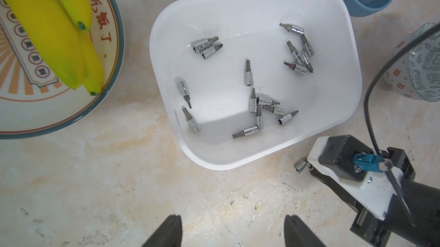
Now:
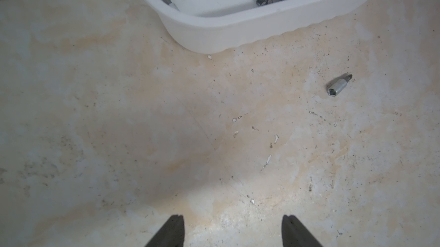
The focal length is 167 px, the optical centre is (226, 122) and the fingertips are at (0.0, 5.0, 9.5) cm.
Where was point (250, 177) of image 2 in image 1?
[241, 230]
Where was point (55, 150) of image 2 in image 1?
[105, 224]
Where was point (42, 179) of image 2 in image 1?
[96, 246]
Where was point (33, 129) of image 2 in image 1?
[89, 211]
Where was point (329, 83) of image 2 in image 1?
[296, 162]
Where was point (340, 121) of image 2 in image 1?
[301, 187]
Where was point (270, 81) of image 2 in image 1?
[257, 163]
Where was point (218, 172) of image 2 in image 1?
[219, 229]
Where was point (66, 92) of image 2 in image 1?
[113, 182]
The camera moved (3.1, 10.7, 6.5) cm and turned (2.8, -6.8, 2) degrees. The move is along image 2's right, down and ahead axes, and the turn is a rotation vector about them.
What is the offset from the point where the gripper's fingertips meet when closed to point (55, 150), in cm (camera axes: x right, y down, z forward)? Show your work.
In image 1: (105, 224)
Lens distortion: small
With the camera's turn undone = (105, 224) rotated by (-2.8, 6.8, -2) degrees = (133, 231)
Parallax in y = 231 - 150 = 81 px
Pixels from centre = 231 - 122 = 109 px
Depth = (focal length * move down - pixels from centre * move ahead) / parallax = (167 * 10.7 - 109 * 6.5) / 81 = (1786.9 - 708.5) / 81 = 1078.4 / 81 = 13.3 cm
Right of the camera: about -13.7 cm
Down from the camera: about 2.1 cm
Offset = (right, down, depth) - fingertips = (-13.7, 2.1, 13.3) - (0.0, 5.0, 9.5) = (-13.7, -2.9, 3.8) cm
Would the fingertips close on that exact spot? no
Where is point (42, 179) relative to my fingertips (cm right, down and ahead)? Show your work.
In image 1: (96, 246)
Lens distortion: small
With the camera's turn undone = (96, 246) rotated by (-2.8, 6.8, -2) degrees = (125, 253)
Parallax in x = 125 - 42 = 83 px
Pixels from centre = 125 - 226 = -101 px
Depth = (focal length * move right - pixels from centre * move ahead) / parallax = (167 * 3.1 - (-101) * 6.5) / 83 = (517.7 - (-656.5)) / 83 = 1174.2 / 83 = 14.1 cm
Right of the camera: about -15.6 cm
Down from the camera: about 4.5 cm
Offset = (right, down, depth) - fingertips = (-15.6, 4.5, 14.1) - (0.0, 5.0, 9.5) = (-15.6, -0.5, 4.6) cm
Would the fingertips close on that exact spot? no
